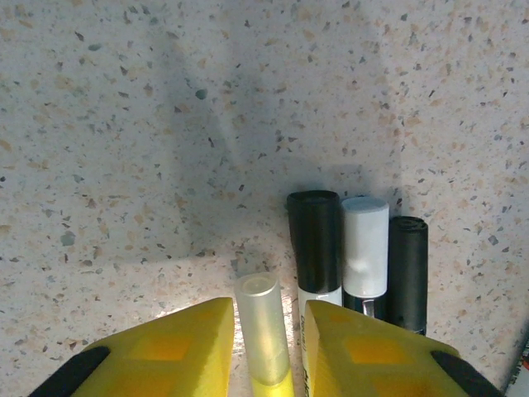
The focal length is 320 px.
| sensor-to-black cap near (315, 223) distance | 0.10m |
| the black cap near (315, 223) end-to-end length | 0.03m |
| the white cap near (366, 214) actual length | 0.03m |
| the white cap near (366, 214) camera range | 0.10m |
